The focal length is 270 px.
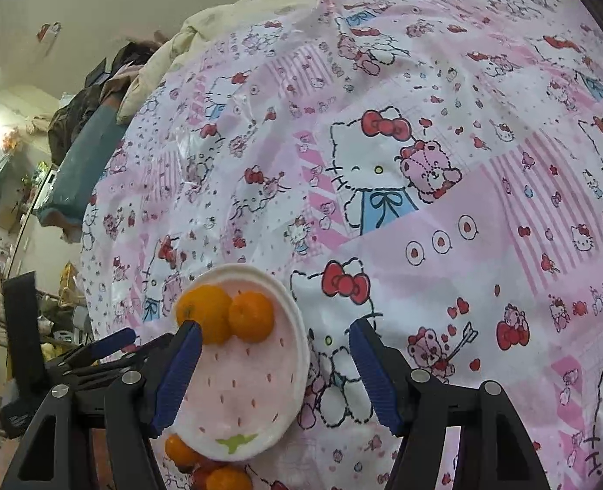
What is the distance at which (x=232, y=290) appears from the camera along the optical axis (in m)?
0.27

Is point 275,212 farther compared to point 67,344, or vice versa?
point 67,344

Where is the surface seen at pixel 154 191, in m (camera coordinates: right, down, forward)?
(-0.264, -0.100, 0.427)

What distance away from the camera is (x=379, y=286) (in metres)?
0.19

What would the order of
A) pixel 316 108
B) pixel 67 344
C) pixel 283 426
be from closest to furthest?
pixel 283 426 < pixel 316 108 < pixel 67 344

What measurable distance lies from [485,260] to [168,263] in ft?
1.20

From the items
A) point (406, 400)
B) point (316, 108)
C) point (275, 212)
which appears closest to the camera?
point (406, 400)

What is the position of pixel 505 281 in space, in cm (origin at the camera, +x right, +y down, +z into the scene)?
(14.2, 2.3, 14.5)

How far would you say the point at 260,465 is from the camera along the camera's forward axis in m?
0.18

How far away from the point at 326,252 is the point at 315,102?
0.677ft

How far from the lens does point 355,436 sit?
153 mm

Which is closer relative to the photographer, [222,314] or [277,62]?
[222,314]

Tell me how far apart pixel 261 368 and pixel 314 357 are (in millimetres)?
60

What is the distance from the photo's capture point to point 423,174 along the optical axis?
0.20 meters

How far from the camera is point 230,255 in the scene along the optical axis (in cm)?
28.7

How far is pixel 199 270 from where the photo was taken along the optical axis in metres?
0.30

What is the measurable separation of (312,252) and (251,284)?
0.223 feet

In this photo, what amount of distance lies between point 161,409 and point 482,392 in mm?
103

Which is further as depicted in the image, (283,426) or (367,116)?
(367,116)

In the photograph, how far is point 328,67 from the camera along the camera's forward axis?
11.88 inches

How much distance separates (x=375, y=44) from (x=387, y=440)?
404mm

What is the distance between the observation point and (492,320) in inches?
5.69

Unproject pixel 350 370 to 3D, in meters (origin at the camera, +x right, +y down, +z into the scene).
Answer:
(0.038, 0.091, 0.180)
